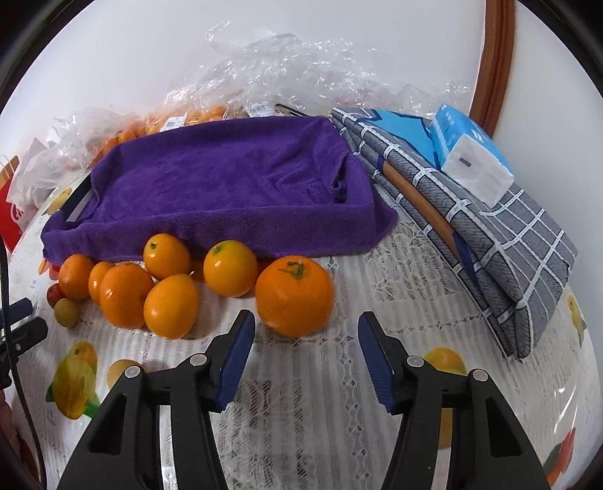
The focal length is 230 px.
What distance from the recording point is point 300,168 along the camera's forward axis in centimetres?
22.9

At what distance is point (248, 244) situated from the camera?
5.83 inches

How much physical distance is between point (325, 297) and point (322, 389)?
50 mm

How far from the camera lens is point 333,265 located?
0.523 feet

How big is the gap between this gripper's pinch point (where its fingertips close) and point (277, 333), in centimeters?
1.9

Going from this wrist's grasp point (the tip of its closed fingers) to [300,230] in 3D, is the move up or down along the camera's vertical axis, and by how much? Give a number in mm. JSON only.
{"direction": "up", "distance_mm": 53}

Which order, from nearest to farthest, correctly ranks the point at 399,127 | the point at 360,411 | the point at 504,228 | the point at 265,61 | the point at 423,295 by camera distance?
the point at 360,411 < the point at 423,295 < the point at 504,228 < the point at 399,127 < the point at 265,61

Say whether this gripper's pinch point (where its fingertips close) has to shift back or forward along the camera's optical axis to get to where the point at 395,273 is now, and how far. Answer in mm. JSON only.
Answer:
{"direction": "forward", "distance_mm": 28}

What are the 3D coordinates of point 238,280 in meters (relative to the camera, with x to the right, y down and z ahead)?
(-0.038, 0.013, 0.126)

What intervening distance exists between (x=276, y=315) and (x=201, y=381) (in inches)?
2.04

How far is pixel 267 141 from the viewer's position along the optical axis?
0.271 metres

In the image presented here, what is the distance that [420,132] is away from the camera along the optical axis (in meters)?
0.269

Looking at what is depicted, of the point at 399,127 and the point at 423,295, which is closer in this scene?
the point at 423,295

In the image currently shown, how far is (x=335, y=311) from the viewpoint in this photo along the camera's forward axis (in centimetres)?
13.8

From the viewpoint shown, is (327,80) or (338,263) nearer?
(338,263)

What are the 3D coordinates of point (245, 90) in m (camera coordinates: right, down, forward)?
(-0.105, -0.289, 0.318)

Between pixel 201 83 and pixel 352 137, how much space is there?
0.326 metres

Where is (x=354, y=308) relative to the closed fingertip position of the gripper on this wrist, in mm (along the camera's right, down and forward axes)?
(29, -5, 10)

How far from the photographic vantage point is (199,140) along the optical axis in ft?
0.881

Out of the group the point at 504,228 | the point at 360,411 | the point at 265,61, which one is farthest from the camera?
the point at 265,61

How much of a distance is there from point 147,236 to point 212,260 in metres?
0.060

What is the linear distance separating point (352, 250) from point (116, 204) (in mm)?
253

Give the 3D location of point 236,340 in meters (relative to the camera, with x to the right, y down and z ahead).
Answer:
(-0.028, 0.034, 0.087)

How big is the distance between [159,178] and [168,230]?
0.472ft

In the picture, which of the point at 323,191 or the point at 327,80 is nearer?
the point at 323,191

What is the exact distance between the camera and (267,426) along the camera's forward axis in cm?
9.2

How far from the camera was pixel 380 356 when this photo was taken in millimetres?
77
